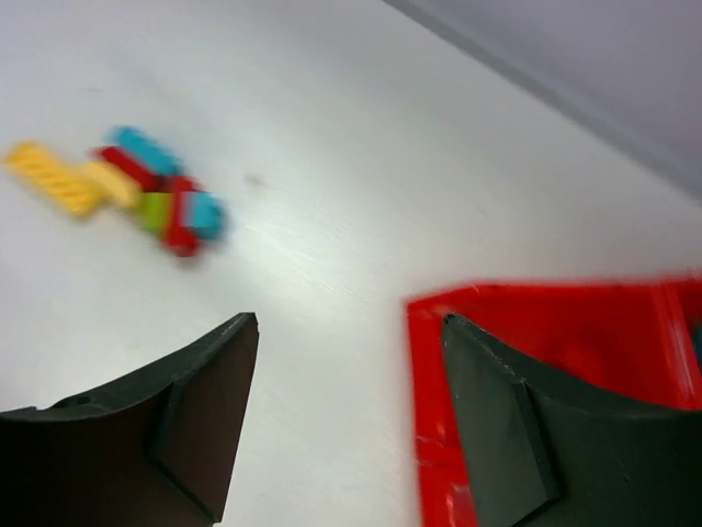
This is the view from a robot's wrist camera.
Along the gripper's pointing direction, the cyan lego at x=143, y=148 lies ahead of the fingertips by 23.6 cm.
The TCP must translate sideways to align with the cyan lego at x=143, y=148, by 17.9 cm left.
